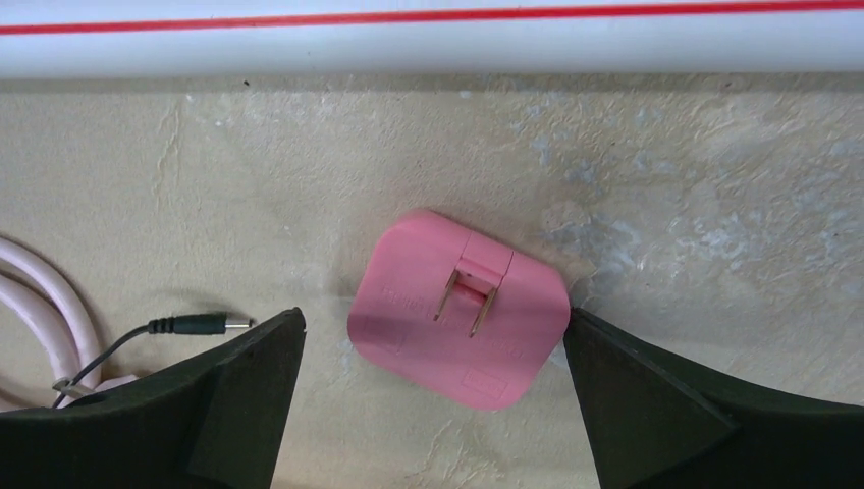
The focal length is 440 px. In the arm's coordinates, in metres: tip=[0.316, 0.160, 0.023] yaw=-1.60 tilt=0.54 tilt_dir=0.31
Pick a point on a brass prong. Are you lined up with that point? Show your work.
Brass prong: pixel (490, 295)
Spot straight below the gripper: (434, 328)
Error right in the picture ≈ 0.018 m
Error up in the picture ≈ 0.018 m
Picture right, in the arm's axes = (cos(yaw), sin(yaw)) = (cos(-1.60), sin(-1.60)) = (-0.029, -1.000)
Picture up, in the arm's axes = (-sin(yaw), cos(yaw)) = (1.000, -0.029)
Move = error right · picture right + error up · picture up = 0.018 · (-0.029, -1.000) + 0.018 · (1.000, -0.029) = (0.017, -0.019) m
Target = tip + move = (0.316, 0.160) + (0.017, -0.019) = (0.333, 0.141) m
Distance to move = √(0.017² + (-0.019)²) = 0.025 m
Lined up (within 0.02 m)? 0.025 ≥ 0.02, so no
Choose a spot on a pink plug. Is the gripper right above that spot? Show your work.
Pink plug: pixel (460, 315)
Spot straight below the gripper: (434, 328)
Error right in the picture ≈ 0.010 m
Error up in the picture ≈ 0.010 m
Picture right, in the arm's axes = (cos(yaw), sin(yaw)) = (cos(-1.60), sin(-1.60)) = (-0.029, -1.000)
Picture up, in the arm's axes = (-sin(yaw), cos(yaw)) = (1.000, -0.029)
Move = error right · picture right + error up · picture up = 0.010 · (-0.029, -1.000) + 0.010 · (1.000, -0.029) = (0.010, -0.010) m
Target = tip + move = (0.316, 0.160) + (0.010, -0.010) = (0.326, 0.150) m
Distance to move = √(0.010² + (-0.010)²) = 0.014 m
Lined up (within 0.02 m)? 0.014 < 0.02, so yes
